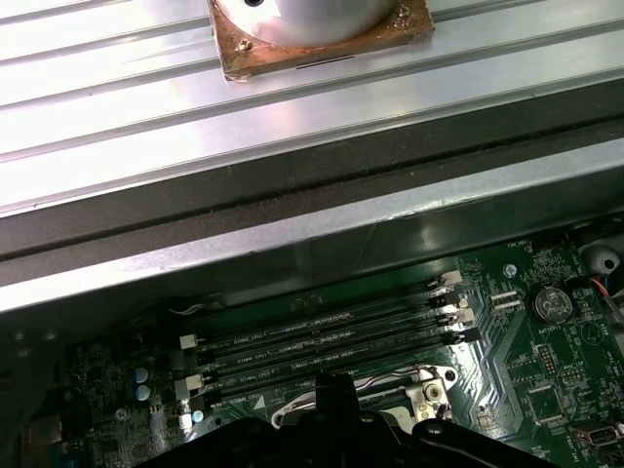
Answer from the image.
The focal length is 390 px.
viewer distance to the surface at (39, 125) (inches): 10.8
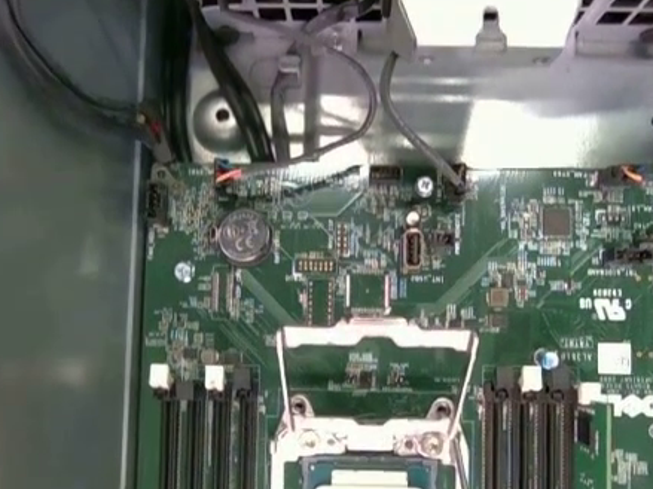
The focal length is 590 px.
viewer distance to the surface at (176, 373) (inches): 9.0
